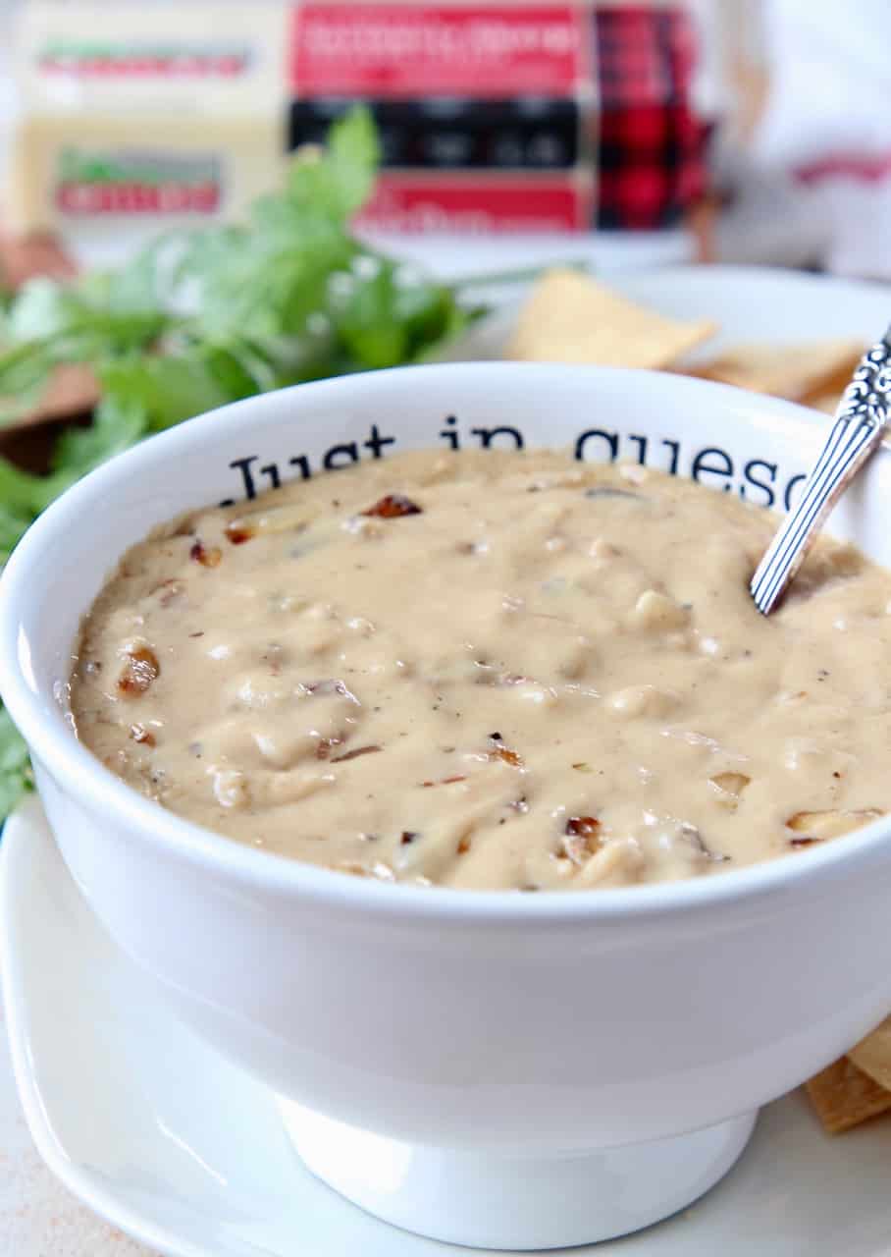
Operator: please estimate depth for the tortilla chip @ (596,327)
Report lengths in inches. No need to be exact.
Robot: 24 in
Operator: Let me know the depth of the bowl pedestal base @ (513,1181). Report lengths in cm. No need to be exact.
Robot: 42 cm
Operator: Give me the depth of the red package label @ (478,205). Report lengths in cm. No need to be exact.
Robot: 82 cm
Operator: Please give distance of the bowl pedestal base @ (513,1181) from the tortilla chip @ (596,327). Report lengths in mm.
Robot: 249 mm
